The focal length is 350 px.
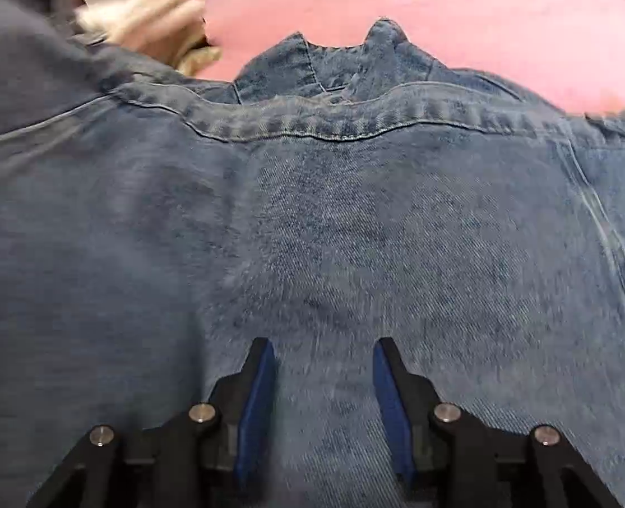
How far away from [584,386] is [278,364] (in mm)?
113

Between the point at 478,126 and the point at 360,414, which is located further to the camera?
the point at 478,126

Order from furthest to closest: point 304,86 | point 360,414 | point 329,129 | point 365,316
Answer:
1. point 304,86
2. point 329,129
3. point 365,316
4. point 360,414

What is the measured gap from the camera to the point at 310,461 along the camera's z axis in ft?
0.310

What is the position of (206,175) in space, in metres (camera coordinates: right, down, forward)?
(-0.057, -0.042, 0.174)

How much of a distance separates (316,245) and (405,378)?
2.76 inches

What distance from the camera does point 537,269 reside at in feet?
0.372

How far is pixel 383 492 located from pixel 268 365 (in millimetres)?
54

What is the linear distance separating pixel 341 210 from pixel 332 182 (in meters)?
0.018

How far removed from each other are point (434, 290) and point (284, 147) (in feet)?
0.368

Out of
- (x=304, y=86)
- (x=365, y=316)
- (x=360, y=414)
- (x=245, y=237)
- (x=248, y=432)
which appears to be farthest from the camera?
(x=304, y=86)

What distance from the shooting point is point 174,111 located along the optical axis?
19.0cm

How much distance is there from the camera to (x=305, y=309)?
129 millimetres

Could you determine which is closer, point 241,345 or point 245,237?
point 241,345

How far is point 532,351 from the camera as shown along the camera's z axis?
99 millimetres

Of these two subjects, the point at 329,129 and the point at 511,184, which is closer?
the point at 511,184

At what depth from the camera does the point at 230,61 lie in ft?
1.288

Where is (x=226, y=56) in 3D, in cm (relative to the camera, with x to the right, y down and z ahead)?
(-12.3, -27.7, 41.4)

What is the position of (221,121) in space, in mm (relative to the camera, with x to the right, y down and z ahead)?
(-57, -83, 199)

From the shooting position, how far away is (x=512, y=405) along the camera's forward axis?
91 mm

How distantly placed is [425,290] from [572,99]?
0.682 ft

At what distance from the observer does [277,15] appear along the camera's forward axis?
0.492 meters

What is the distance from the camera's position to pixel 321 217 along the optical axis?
0.492 feet
